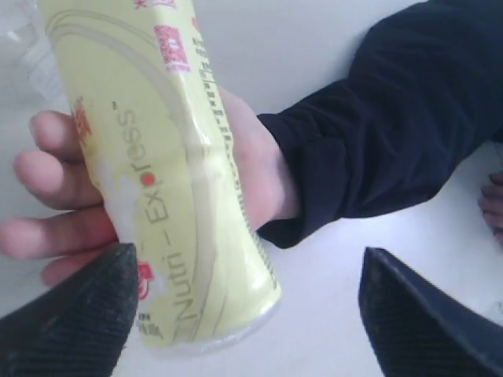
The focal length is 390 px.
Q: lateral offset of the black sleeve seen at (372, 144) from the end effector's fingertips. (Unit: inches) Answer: For the black sleeve seen at (372, 144): 3.4 in right.
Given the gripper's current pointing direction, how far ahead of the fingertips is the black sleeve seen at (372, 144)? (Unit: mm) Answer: The black sleeve seen at (372, 144): 167 mm.
